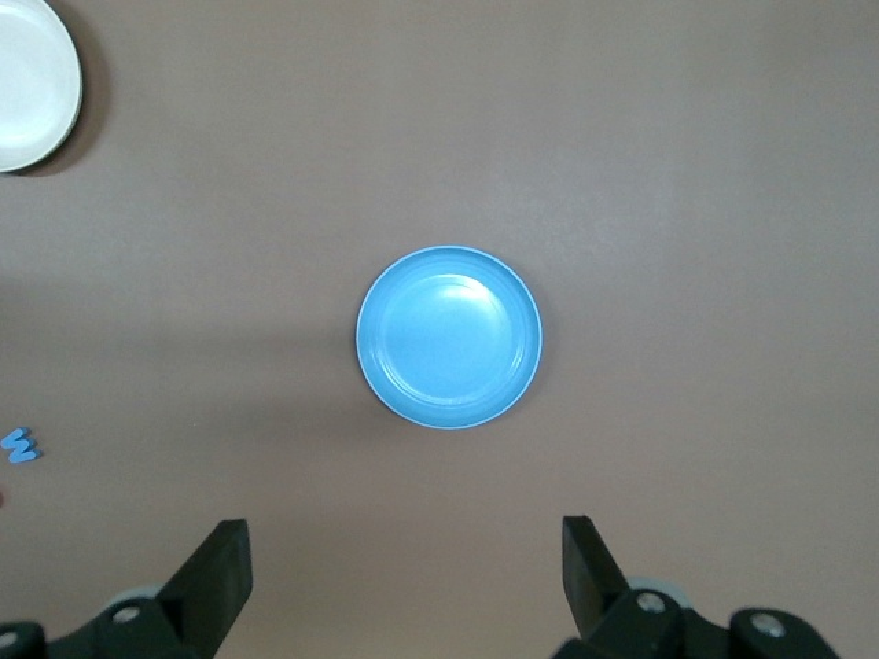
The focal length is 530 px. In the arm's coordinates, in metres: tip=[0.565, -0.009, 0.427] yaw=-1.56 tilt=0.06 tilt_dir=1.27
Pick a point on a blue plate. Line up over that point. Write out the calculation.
Blue plate: pixel (449, 335)
Going straight down, the gripper lands at: (450, 348)
Offset right in the picture ~ -0.001 m
Offset up in the picture ~ 0.014 m
Picture right, in the arm's axes = (cos(yaw), sin(yaw)) = (cos(-1.56), sin(-1.56)) = (0.011, -1.000)
Picture up, in the arm's axes = (-sin(yaw), cos(yaw)) = (1.000, 0.011)
Move = offset right * picture right + offset up * picture up = -0.001 * (0.011, -1.000) + 0.014 * (1.000, 0.011) = (0.014, 0.001) m
New position = tip + move = (0.565, -0.009) + (0.014, 0.001) = (0.579, -0.008) m
Distance to move = sqrt(0.014**2 + 0.001**2) = 0.014 m
Lined up before moving (within 0.02 m)? 0.014 < 0.02, so yes
